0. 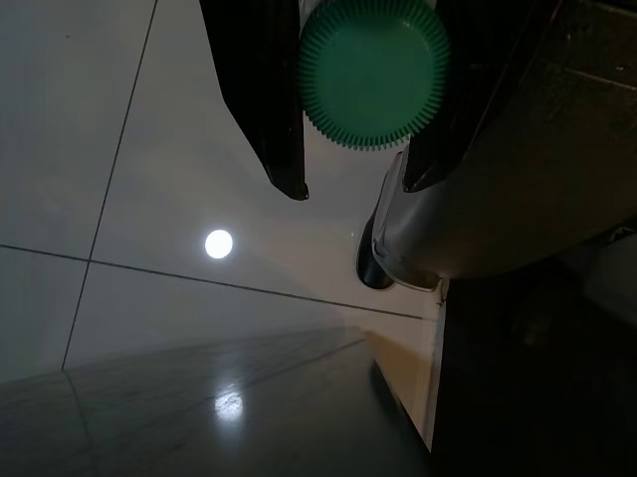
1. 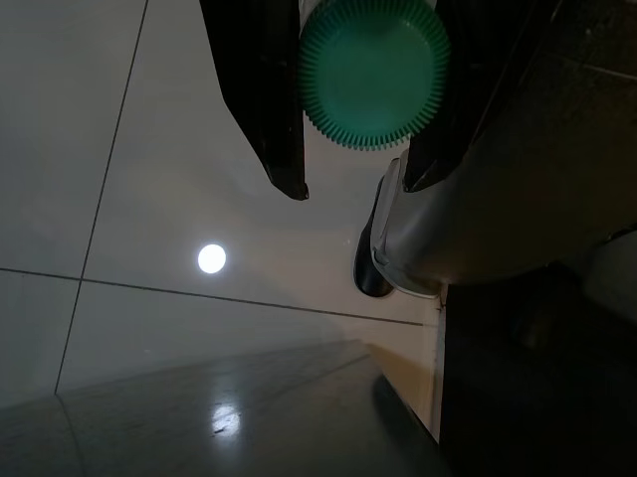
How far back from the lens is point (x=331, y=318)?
Around 63.5 cm.
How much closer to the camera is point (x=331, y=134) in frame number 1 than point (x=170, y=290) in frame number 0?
53.0 cm.
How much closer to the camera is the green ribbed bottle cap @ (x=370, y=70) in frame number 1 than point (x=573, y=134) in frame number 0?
2.7 cm.
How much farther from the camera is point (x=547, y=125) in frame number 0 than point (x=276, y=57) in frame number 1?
3.2 cm.
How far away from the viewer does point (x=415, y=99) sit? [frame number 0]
Around 8.0 cm.
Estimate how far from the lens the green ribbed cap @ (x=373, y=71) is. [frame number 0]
Around 7.7 cm.
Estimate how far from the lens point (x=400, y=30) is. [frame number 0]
Around 7.2 cm.
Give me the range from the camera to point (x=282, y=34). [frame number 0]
Around 6.9 cm.
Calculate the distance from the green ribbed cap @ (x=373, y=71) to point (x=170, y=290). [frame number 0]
Around 60.2 cm.
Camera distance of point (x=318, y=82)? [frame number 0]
Around 7.8 cm.
